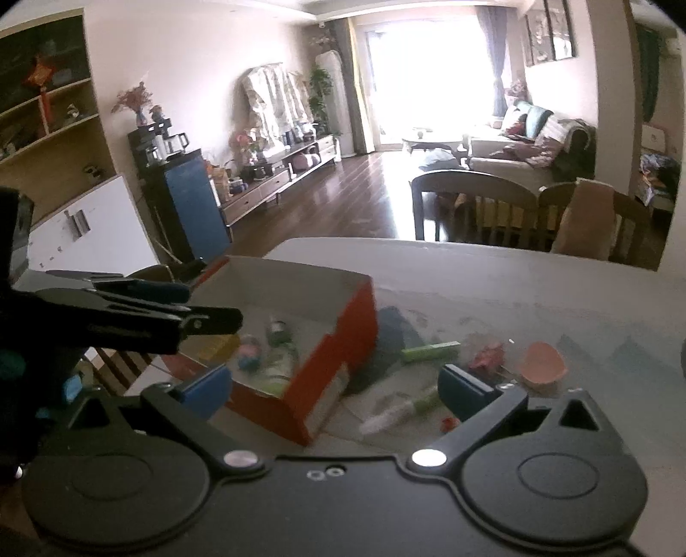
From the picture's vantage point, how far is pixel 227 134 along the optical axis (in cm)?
288.1

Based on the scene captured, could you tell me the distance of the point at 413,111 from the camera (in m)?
4.190

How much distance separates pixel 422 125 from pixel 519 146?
246.8 centimetres

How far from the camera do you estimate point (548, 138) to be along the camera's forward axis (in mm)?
1529

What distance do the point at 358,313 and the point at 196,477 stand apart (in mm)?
359

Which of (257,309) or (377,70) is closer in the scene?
(257,309)

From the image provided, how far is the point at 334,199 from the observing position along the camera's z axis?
325.3 cm

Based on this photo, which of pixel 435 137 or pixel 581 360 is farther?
pixel 435 137

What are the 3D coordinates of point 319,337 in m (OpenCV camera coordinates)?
(-0.028, 0.069, 0.494)

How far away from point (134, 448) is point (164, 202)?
2493mm

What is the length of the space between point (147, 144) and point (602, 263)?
8.894ft

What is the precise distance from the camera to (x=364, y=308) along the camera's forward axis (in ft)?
1.363

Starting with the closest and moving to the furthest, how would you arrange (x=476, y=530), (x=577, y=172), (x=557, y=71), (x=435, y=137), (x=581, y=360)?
(x=476, y=530) < (x=581, y=360) < (x=577, y=172) < (x=557, y=71) < (x=435, y=137)

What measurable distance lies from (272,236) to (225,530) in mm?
2802

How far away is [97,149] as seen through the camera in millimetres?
1559

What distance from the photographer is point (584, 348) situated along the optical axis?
370mm

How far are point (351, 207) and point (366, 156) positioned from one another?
2.063m

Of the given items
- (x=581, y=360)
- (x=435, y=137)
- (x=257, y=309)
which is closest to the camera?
(x=581, y=360)

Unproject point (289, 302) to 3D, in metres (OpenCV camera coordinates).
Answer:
(-0.081, 0.016, 0.539)

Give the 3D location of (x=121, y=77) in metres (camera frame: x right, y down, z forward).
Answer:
(-1.672, -1.670, 1.606)

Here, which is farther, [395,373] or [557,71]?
[557,71]

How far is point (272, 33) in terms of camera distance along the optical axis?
3.019 metres

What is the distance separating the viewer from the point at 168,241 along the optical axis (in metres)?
2.251
